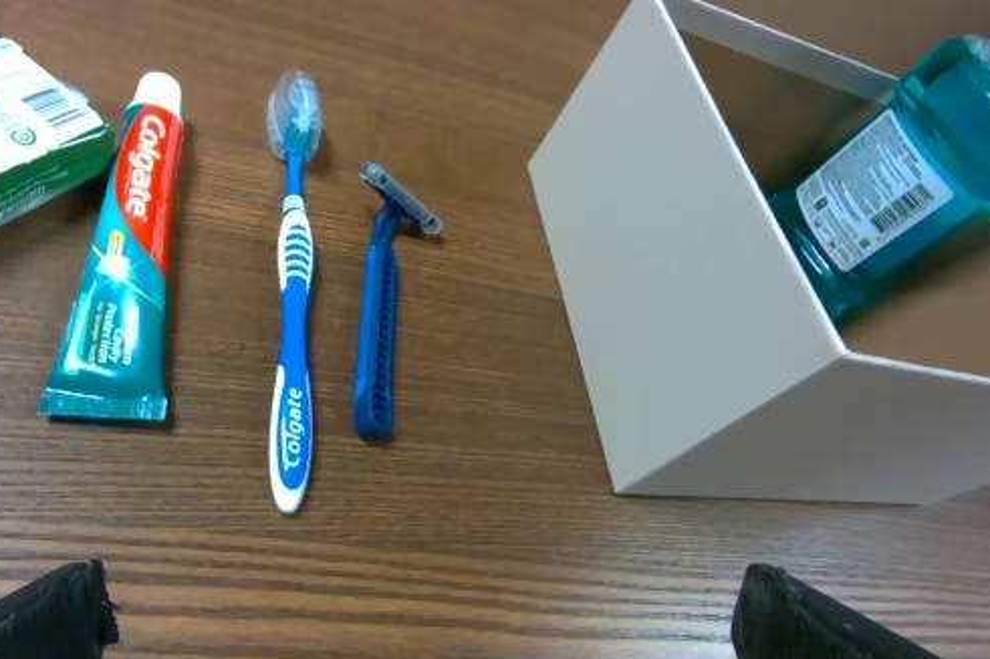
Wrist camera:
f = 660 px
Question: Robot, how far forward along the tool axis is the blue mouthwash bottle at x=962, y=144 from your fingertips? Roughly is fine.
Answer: Close to 9 in.

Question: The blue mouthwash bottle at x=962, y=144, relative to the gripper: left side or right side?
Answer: Right, I think.

